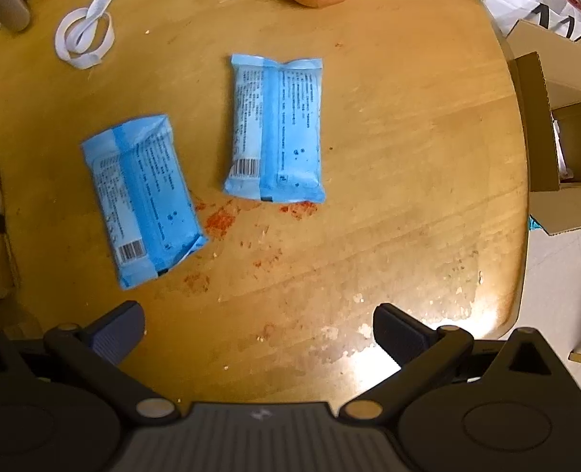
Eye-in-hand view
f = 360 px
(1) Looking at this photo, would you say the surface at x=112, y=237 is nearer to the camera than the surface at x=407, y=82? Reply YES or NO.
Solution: YES.
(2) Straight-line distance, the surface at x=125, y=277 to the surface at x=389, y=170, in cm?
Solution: 22.9 cm.
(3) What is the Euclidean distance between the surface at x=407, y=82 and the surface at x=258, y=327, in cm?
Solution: 25.1 cm.
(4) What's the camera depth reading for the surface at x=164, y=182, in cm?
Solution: 25.5 cm.
